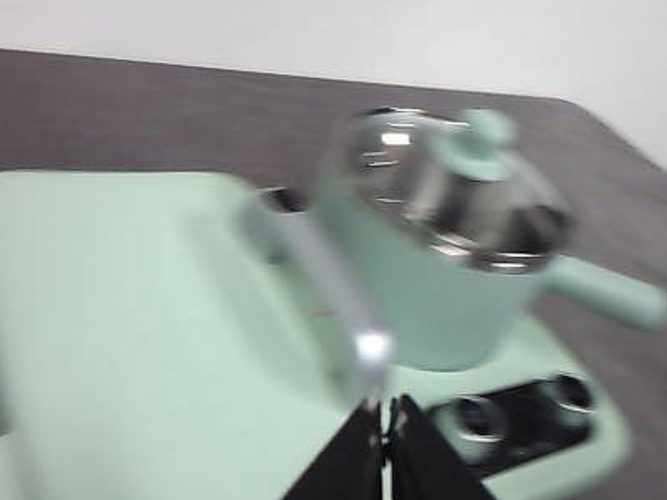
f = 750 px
Tell me how long the lid is, end to end.
[A] 15 centimeters [B] 32 centimeters
A

Say the depth of the lid.
[A] 66 centimeters [B] 44 centimeters
B

